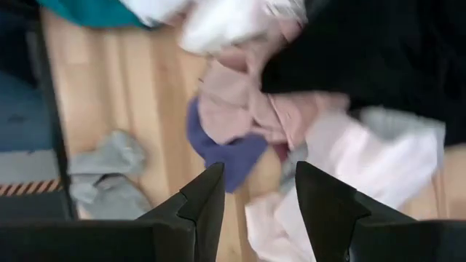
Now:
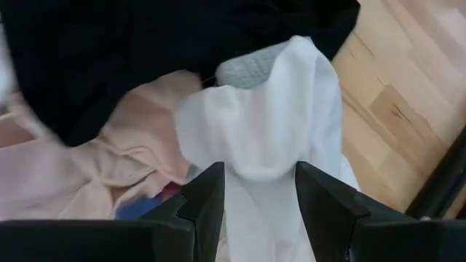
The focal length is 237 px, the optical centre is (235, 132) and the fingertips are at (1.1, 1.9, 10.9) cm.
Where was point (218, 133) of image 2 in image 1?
[342, 148]
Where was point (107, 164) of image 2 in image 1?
[262, 107]
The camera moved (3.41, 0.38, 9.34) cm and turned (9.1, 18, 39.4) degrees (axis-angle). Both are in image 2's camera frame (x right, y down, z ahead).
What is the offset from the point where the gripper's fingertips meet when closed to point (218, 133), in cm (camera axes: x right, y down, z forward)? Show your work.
Match in image 1: (342, 148)
Lens distortion: small
Without the rotation = (342, 148) rotated by (-9.1, -18, -39.4) degrees = (266, 138)
Parallax in x = 266 - 218 = 48 px
Pixels from centre = 266 - 235 = 31 px
Depth = (focal length * move right - pixels from centre * move ahead) / parallax = (237 * 3.41 - 31 * 9.34) / 48 = (808.17 - 289.54) / 48 = 518.63 / 48 = 10.8 cm
Right of the camera = (x - centre x) * depth / focal length = (218 - 235) * 10.8 / 237 = -0.8 cm
Down from the camera = (y - centre y) * depth / focal length = (133 - 132) * 10.8 / 237 = 0.0 cm
Offset = (right, down, depth) - fingertips = (-0.8, 0.0, 10.8) - (1.1, 1.9, 10.9) = (-1.9, -1.9, -0.1) cm
Would the fingertips close on that exact spot? maybe
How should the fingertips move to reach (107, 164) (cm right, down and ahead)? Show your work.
Match in image 1: (262, 107)
Lens distortion: small
Without the rotation = (262, 107) rotated by (-9.1, -18, -39.4) degrees = (183, 156)
Parallax in x = 183 - 107 = 76 px
Pixels from centre = 183 - 235 = -52 px
Depth = (focal length * move right - pixels from centre * move ahead) / parallax = (237 * 3.41 - (-52) * 9.34) / 76 = (808.17 - (-485.68)) / 76 = 1293.85 / 76 = 17.0 cm
Right of the camera ~ -9.3 cm
Down from the camera ~ 2.4 cm
Offset = (right, down, depth) - fingertips = (-9.3, 2.4, 17.0) - (1.1, 1.9, 10.9) = (-10.4, 0.5, 6.1) cm
Would the fingertips close on that exact spot? no
